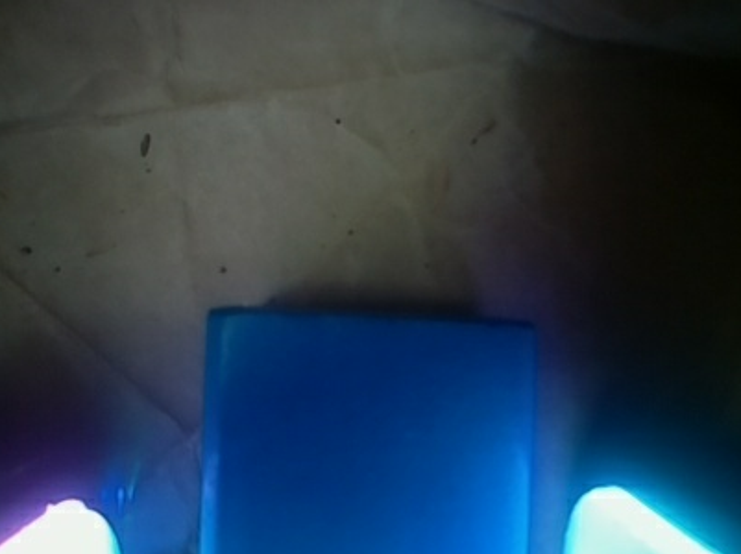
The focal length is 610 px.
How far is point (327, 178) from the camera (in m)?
0.073
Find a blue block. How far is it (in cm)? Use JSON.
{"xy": [368, 444], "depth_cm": 5.3}
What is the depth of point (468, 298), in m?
0.069
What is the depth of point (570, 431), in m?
0.066
